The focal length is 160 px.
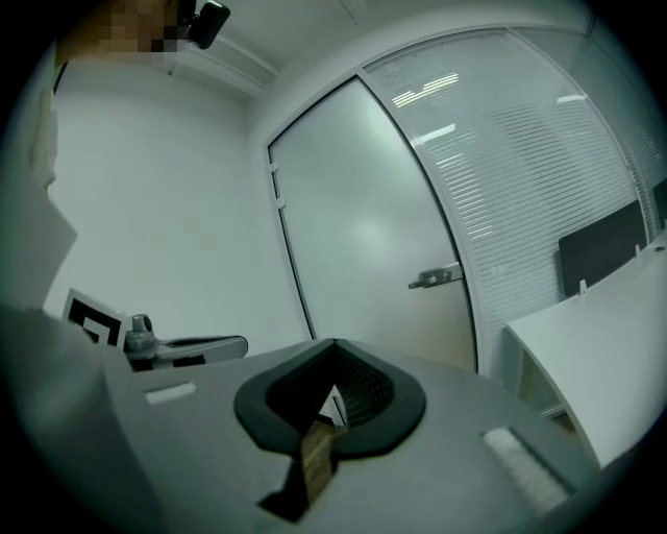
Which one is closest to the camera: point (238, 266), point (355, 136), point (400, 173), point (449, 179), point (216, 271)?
point (449, 179)

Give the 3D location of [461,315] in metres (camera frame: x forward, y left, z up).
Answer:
(0.513, -0.502, -0.207)

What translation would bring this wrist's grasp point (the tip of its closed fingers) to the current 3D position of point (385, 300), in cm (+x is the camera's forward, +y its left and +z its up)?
(56.9, -23.0, -11.4)

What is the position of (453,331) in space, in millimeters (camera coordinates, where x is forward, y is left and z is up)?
(527, -487, -277)

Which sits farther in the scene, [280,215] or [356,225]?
[280,215]

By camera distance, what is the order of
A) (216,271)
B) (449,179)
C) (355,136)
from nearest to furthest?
(449,179), (355,136), (216,271)

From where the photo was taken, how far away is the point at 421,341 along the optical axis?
23.49 inches

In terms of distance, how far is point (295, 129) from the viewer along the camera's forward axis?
901 mm

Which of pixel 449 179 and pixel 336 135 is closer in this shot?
pixel 449 179

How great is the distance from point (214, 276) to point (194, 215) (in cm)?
41.4

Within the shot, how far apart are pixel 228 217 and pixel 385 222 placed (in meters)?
1.006

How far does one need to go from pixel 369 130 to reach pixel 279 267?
93.3 cm

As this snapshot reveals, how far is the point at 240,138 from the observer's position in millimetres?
1150

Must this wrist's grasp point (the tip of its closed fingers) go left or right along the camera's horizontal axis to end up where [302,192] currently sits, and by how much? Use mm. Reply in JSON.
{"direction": "left", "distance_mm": 187}

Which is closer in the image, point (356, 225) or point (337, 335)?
point (356, 225)

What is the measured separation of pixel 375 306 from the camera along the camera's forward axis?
0.699 meters

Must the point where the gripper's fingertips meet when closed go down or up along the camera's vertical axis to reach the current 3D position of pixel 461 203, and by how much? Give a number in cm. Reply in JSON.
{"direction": "up", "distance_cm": 27.9}

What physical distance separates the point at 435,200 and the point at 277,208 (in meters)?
0.905

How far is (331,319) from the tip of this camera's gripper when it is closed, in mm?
762

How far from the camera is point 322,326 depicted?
859mm

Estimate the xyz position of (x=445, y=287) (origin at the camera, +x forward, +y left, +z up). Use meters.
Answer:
(0.543, -0.435, -0.094)

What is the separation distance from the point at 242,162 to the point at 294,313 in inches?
52.75

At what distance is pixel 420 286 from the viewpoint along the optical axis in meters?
0.590

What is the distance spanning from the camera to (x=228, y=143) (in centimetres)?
104.3

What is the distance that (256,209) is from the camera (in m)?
1.101

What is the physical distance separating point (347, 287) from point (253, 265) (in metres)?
0.671

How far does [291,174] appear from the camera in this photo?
3.050ft
